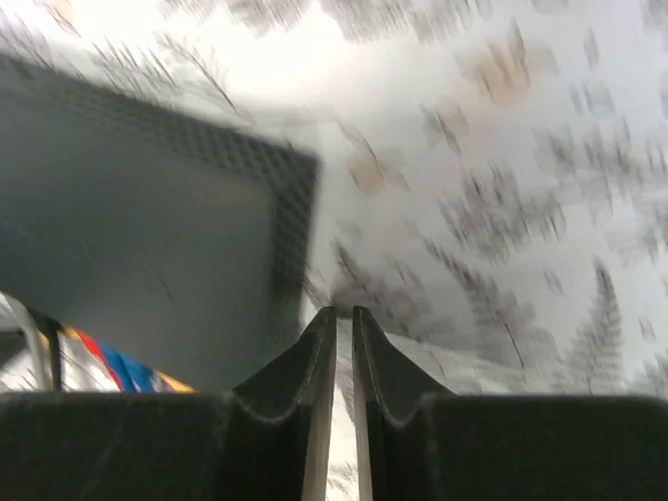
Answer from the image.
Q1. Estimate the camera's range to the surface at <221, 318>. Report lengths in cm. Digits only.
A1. 15.4

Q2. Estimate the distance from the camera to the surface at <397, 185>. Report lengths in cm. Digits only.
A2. 12.1

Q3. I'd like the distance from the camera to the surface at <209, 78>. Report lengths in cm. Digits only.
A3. 13.0

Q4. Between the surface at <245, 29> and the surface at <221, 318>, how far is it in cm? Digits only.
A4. 9.0

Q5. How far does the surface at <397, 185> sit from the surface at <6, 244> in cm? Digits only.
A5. 16.5

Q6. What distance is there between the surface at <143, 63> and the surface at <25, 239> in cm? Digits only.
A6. 9.1

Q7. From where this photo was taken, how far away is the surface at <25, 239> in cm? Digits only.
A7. 17.8

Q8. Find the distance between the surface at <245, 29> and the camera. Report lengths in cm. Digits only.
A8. 11.8

